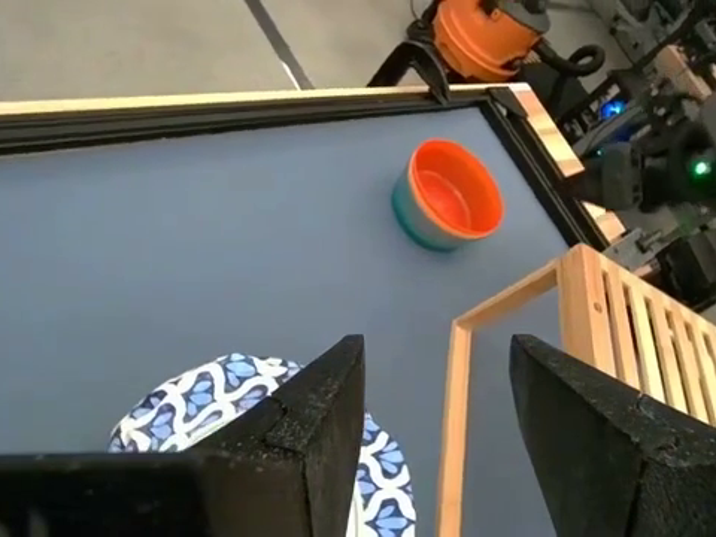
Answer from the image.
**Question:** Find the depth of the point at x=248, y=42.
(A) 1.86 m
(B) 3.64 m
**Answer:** A

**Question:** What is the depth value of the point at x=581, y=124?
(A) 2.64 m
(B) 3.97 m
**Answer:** A

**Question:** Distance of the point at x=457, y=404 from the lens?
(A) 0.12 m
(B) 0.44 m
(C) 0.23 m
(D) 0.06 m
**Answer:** B

